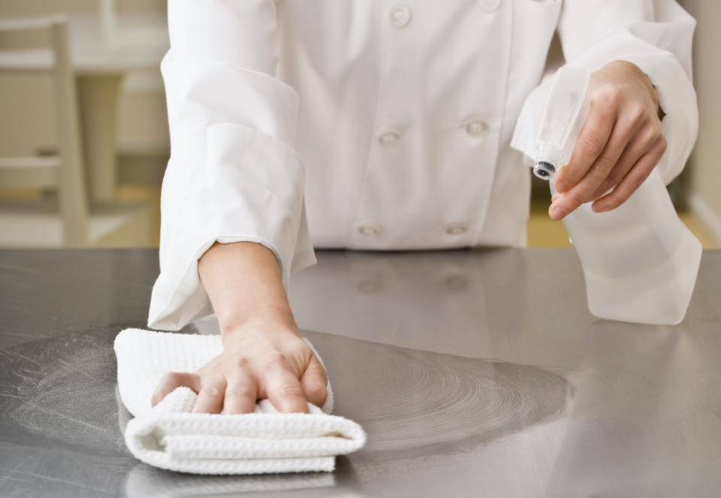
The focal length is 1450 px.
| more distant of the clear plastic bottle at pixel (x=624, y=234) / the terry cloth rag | the clear plastic bottle |
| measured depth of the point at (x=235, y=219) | 105.9 cm |
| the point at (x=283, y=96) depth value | 117.2 cm |
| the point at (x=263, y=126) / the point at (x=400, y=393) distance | 25.2 cm |
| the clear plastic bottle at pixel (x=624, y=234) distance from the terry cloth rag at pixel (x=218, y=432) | 49.9 cm |
